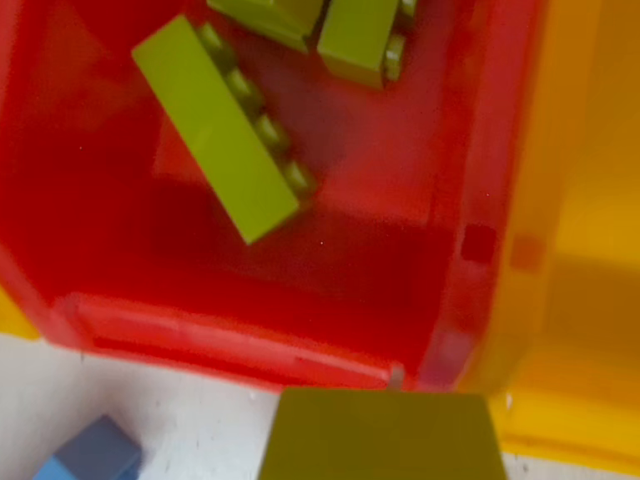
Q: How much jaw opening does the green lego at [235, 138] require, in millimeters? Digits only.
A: 26
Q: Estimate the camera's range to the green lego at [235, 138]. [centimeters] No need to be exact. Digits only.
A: 16
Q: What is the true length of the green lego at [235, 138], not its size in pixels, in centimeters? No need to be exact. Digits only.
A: 6
